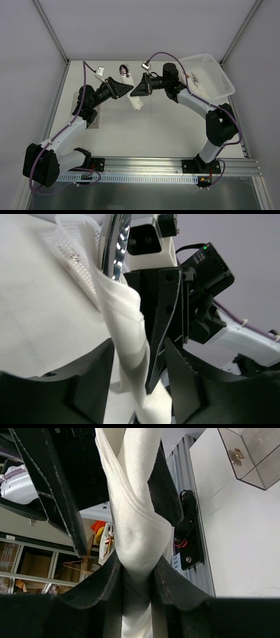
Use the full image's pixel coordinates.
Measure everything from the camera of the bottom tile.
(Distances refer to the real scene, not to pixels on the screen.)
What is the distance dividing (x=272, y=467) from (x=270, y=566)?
0.550 ft

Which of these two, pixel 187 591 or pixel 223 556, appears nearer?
pixel 187 591

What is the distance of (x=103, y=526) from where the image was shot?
8.370 feet

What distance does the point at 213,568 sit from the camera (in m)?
0.470

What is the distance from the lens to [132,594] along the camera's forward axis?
11.6 centimetres

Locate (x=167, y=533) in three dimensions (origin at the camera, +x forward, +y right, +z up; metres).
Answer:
(0.106, 0.012, 0.000)

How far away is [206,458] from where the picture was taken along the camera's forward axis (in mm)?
578

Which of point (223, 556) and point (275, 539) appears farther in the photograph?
point (223, 556)

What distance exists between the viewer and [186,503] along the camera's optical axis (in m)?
0.577

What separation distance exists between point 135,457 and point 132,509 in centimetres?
2.2

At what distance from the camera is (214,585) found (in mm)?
459

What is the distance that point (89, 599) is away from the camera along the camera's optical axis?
0.231 ft

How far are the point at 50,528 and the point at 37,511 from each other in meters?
2.350

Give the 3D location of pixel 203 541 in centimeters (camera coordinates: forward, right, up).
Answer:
(51.5, 13.8, -1.8)

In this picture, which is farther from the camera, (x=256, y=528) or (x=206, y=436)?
(x=206, y=436)

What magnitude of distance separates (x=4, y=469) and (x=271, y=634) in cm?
52.5

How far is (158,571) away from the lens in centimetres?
9.9
